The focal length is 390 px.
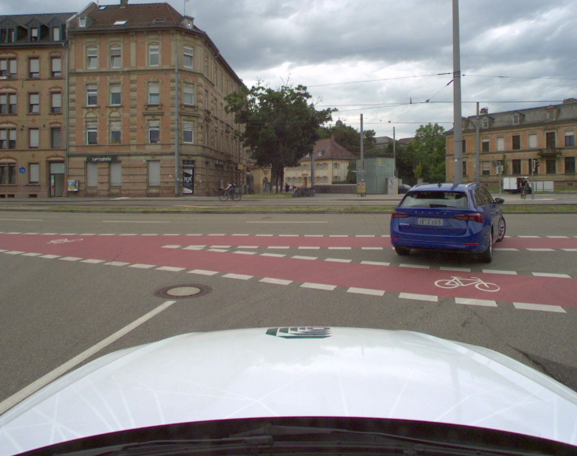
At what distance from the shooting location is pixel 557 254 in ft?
25.9

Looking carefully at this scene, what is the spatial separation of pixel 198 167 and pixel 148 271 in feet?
102

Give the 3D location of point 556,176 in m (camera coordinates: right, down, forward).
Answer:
(43.02, -8.25, 62.15)

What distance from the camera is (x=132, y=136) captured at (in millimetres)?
35355

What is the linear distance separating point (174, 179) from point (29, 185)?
13.9 m

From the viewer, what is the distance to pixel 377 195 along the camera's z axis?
37480mm

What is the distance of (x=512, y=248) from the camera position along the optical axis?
8.55 m

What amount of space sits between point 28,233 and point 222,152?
111 feet

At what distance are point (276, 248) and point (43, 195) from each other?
3604cm

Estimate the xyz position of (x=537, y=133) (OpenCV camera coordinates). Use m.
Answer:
(41.43, -15.52, 63.38)

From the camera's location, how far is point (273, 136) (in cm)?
3423

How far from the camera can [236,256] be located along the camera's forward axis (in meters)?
8.02

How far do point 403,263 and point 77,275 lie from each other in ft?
18.6

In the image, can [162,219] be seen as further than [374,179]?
No

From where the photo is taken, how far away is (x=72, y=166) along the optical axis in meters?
36.3

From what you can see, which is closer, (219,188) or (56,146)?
(56,146)

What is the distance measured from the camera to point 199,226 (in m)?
13.4

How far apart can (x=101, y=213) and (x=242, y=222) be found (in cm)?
868

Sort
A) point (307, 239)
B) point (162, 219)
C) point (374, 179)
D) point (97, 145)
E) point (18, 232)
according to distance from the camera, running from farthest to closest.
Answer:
1. point (374, 179)
2. point (97, 145)
3. point (162, 219)
4. point (18, 232)
5. point (307, 239)

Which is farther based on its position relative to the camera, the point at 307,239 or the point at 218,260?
the point at 307,239

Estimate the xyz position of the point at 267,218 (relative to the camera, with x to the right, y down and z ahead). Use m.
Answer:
(-0.80, -0.40, 15.33)

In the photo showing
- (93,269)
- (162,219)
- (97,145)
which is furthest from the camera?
(97,145)

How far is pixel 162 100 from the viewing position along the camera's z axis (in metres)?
34.8
